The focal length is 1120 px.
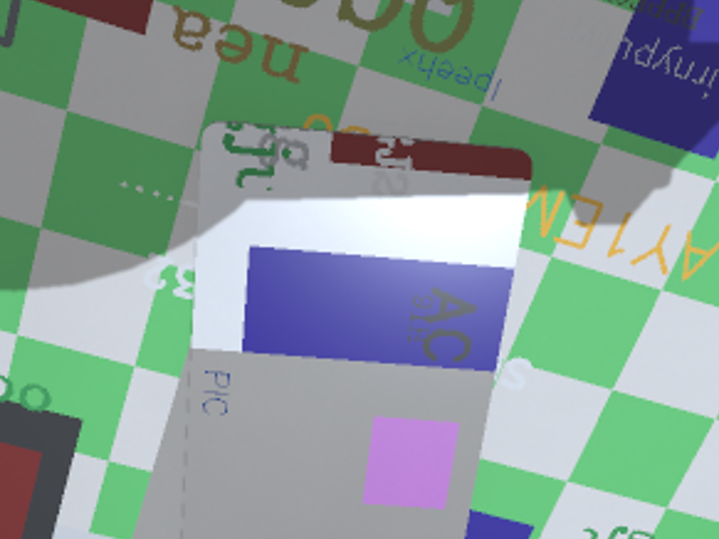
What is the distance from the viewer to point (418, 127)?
182 millimetres

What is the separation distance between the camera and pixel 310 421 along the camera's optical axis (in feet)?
0.663

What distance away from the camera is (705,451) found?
20.9 cm

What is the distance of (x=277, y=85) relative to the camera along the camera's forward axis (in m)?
0.178

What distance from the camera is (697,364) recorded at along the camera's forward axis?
20.1 centimetres

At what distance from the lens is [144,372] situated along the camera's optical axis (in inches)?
7.78

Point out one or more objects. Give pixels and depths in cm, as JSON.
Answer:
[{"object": "card", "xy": [344, 342], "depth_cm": 19.6}]

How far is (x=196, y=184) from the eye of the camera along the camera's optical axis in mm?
184

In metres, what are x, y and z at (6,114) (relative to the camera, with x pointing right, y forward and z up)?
(-0.056, 0.178, 0.024)

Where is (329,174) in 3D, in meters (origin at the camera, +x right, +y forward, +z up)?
(-0.005, 0.183, 0.015)

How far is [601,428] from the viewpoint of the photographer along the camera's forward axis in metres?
0.206
